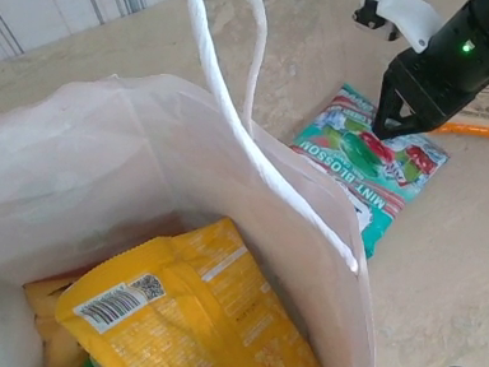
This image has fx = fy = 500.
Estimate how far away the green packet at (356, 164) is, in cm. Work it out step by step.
Actual size ≈ 12.0 cm
Edge pixels: (308, 126), (406, 204)
Apparent size = √((406 - 308)² + (204 - 126)²) = 125 px
Distance from the camera = focal length · actual size / apparent size = 500 · 12.0 / 125 = 48.0 cm
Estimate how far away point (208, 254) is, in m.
0.29
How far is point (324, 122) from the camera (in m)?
0.48
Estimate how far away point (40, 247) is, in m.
0.28
